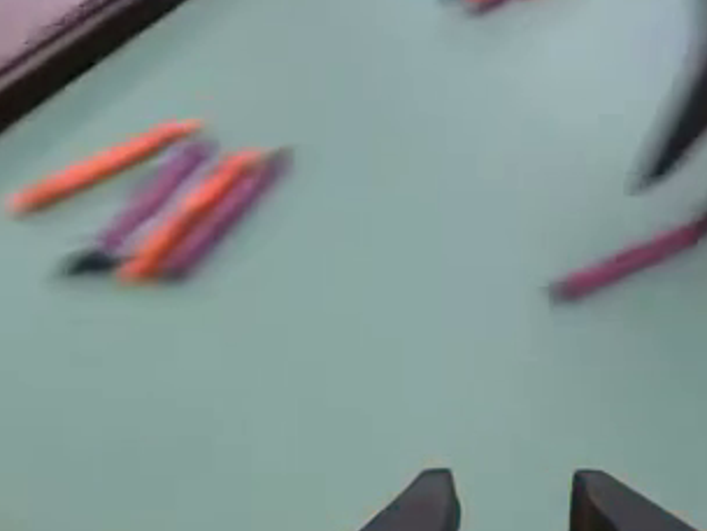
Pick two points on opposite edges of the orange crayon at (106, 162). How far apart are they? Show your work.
Physical size ~ 9.7 cm
Edges: (11, 208), (194, 121)
Apparent size = sqrt((194 - 11)**2 + (208 - 121)**2) = 203 px
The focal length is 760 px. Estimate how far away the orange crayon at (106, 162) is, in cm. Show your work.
Distance from the camera = focal length * physical size / apparent size = 760 * 9.7 / 203 = 36.3 cm
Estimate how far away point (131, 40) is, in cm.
43.9
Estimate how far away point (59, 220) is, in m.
0.339
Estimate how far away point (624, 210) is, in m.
0.361
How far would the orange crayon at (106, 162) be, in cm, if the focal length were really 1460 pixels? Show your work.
Distance from the camera = focal length * physical size / apparent size = 1460 * 9.7 / 203 = 69.8 cm
